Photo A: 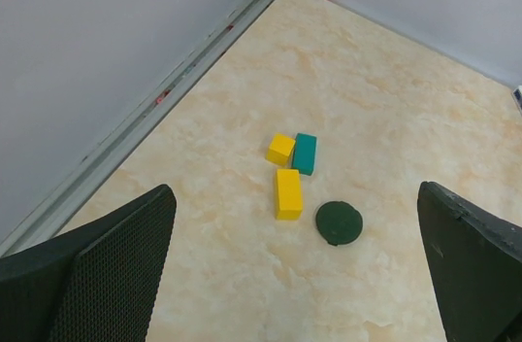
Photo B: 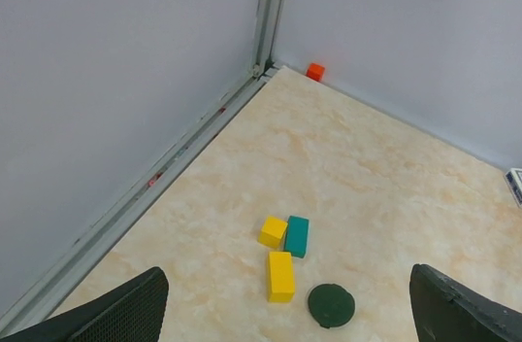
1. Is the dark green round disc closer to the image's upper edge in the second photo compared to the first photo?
no
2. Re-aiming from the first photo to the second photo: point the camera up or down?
up
